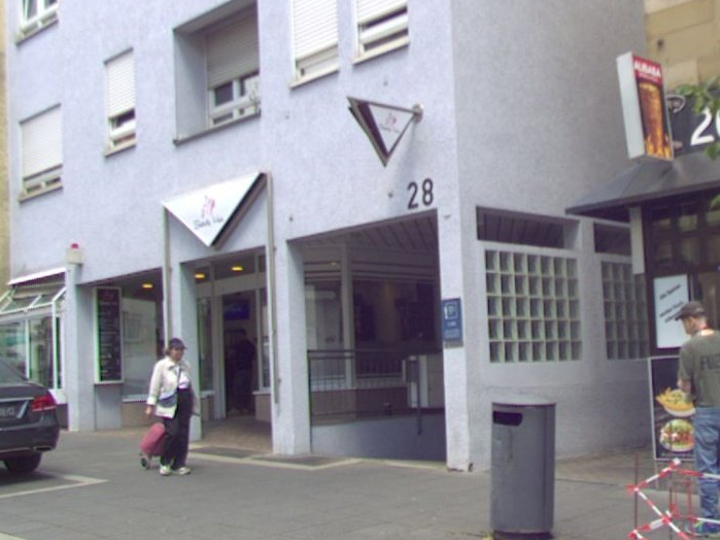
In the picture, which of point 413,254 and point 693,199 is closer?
point 693,199

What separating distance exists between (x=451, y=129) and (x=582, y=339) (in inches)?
122

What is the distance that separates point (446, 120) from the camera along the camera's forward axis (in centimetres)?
1136

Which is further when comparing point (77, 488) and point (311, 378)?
point (311, 378)

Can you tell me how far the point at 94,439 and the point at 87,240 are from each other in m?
3.15

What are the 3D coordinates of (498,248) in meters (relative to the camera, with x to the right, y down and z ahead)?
(1.57, -0.23, 11.51)

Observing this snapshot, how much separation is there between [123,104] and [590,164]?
25.4 feet

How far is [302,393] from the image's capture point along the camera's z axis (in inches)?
524

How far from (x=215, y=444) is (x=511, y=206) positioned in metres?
6.00

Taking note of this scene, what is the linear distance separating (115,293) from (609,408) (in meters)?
9.16

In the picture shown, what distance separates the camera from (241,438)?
15569 millimetres

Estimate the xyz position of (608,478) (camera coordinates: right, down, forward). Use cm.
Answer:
(249, 202, 1000)

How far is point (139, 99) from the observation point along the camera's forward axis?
16.3 meters

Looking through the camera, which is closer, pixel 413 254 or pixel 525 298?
pixel 525 298

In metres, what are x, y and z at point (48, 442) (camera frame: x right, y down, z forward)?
(-3.43, 1.88, 11.89)

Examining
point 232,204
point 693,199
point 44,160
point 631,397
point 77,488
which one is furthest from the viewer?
point 44,160

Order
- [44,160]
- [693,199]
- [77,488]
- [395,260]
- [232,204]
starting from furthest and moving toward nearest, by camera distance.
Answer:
1. [44,160]
2. [395,260]
3. [232,204]
4. [77,488]
5. [693,199]

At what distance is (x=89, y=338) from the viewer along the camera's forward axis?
17.7 meters

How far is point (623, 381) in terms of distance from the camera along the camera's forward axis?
12864 mm

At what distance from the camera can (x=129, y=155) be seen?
53.9ft

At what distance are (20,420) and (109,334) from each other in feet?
20.1

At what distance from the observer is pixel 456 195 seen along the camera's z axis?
36.8ft

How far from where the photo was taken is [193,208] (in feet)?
48.5
